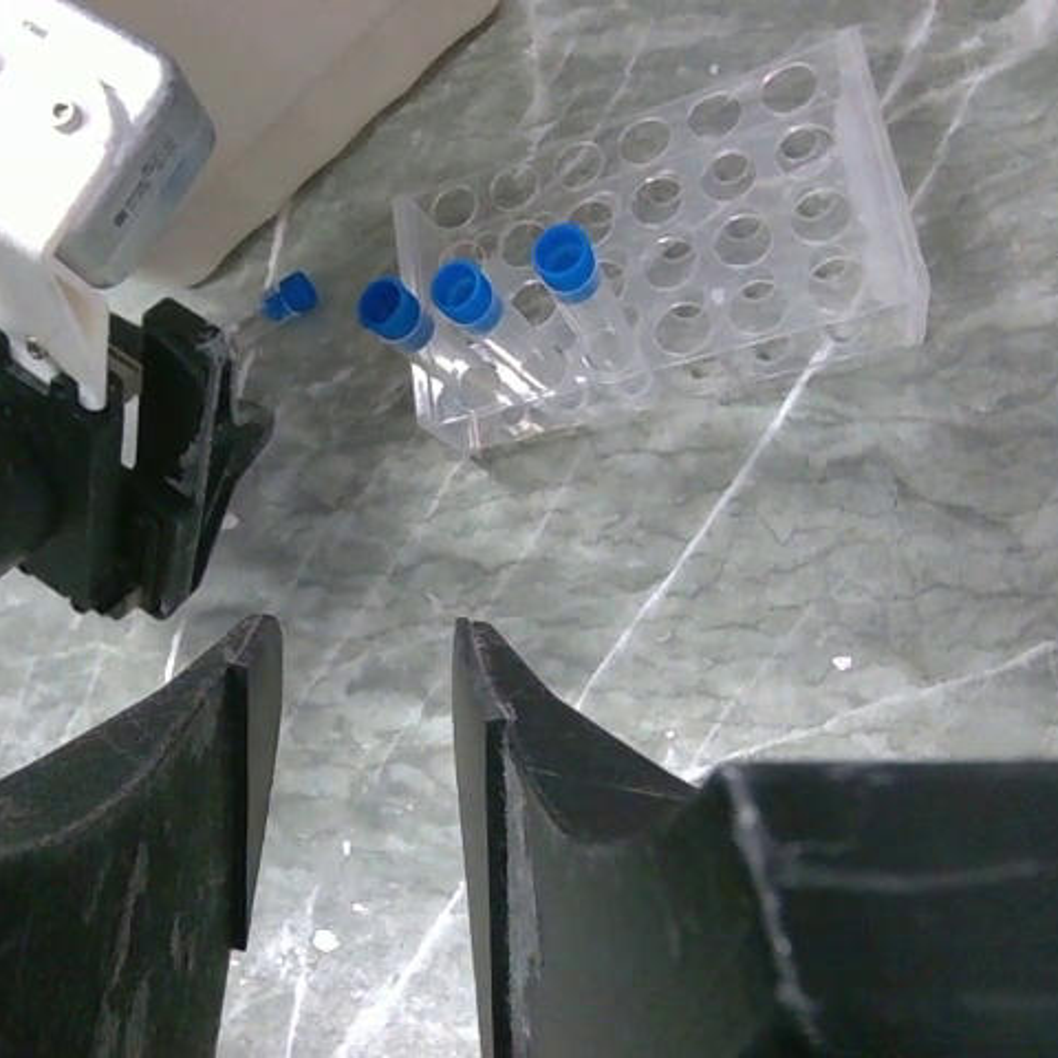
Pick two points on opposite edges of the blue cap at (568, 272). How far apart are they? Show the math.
Actual size ≈ 1.7 cm
Opposite edges: (553, 226), (578, 301)
Size in the image = √((578 - 553)² + (301 - 226)²) = 79 px
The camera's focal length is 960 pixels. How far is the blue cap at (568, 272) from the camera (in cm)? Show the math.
Distance from the camera = focal length × actual size / size in the image = 960 × 1.7 / 79 = 20.7 cm
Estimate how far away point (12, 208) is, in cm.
16.7
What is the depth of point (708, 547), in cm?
26.5
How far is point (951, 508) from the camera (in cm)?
24.1
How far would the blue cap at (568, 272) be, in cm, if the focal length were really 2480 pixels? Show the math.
Distance from the camera = focal length × actual size / size in the image = 2480 × 1.7 / 79 = 53.4 cm
